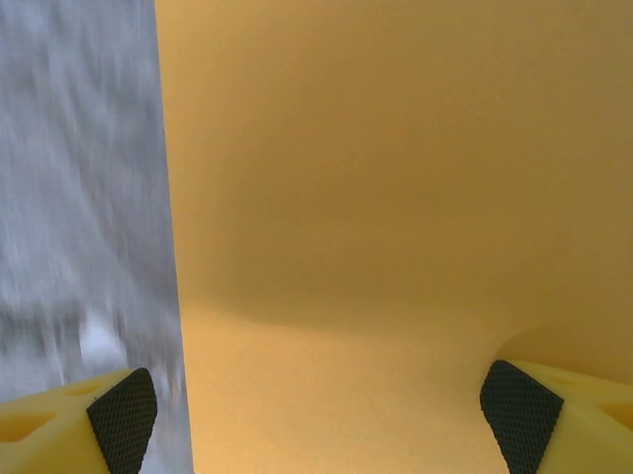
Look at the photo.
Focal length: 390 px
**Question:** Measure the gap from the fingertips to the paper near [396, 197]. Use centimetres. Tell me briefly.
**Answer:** The paper near [396, 197] sits 4.8cm from the gripper's fingertips.

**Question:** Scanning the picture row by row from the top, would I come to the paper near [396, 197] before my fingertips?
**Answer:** Yes.

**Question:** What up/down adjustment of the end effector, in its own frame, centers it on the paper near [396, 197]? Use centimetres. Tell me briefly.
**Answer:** Move 4.1cm up.

